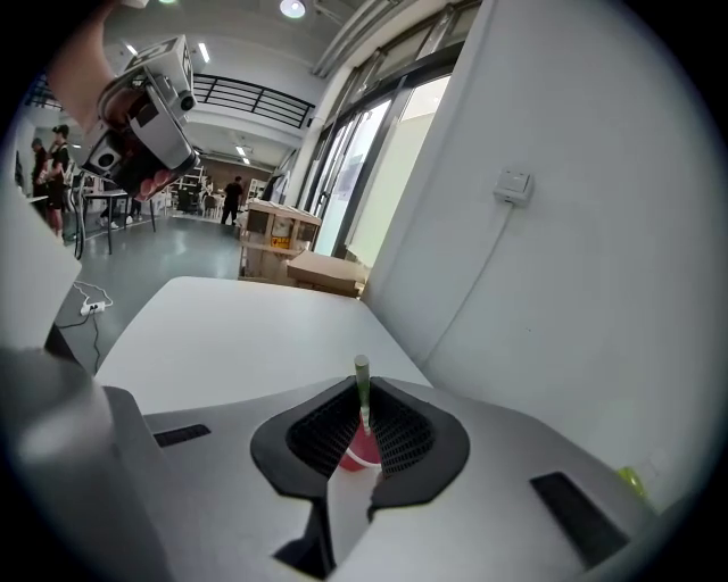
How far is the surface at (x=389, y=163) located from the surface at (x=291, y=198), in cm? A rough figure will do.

255

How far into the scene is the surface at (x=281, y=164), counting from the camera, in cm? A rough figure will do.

339

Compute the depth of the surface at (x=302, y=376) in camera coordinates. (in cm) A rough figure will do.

26

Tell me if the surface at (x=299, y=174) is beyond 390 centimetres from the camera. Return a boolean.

false

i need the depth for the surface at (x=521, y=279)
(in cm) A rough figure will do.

30

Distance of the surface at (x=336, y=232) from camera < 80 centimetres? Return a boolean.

false

